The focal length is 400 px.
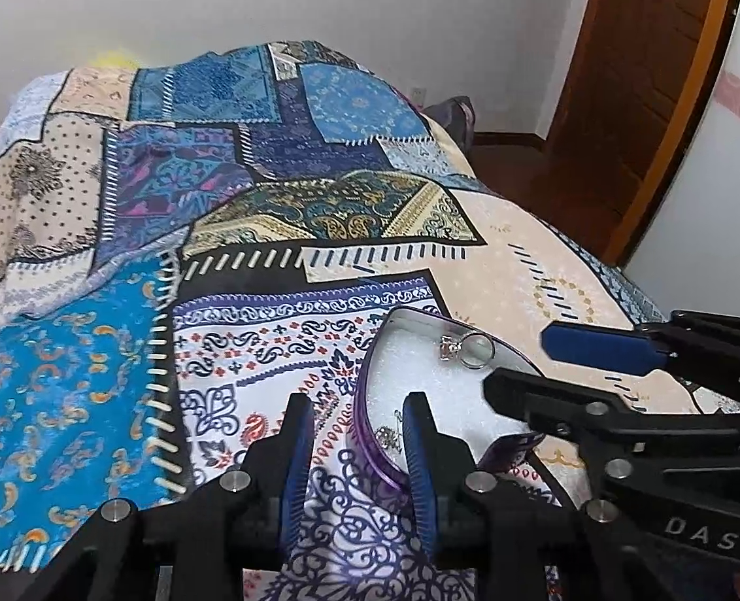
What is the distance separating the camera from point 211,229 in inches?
11.05

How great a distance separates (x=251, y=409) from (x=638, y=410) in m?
0.243

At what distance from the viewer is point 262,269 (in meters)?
0.238

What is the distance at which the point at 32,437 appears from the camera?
149mm

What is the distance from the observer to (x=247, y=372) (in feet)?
0.661

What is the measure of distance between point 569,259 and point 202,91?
60.7 cm

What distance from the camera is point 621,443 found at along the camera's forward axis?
8.7cm

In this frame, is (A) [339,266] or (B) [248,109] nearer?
(A) [339,266]

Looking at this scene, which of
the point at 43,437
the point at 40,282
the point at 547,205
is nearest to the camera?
the point at 43,437

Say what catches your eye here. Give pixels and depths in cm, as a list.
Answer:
- stone (467, 349): 20.4 cm
- wooden door (652, 46): 115.5 cm
- purple heart-shaped jewelry box (369, 439): 15.1 cm

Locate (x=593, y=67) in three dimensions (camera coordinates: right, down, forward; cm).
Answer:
(110.5, -114.5, 151.1)

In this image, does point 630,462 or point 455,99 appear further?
point 455,99

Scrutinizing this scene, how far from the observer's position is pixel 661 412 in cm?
21.9

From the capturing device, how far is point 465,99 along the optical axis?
1499mm

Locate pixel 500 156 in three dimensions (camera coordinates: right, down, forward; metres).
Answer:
(0.675, -0.742, 1.908)

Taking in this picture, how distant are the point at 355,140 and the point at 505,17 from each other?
1473 millimetres

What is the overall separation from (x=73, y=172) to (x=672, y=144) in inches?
52.27

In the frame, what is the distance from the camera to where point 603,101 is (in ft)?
5.012
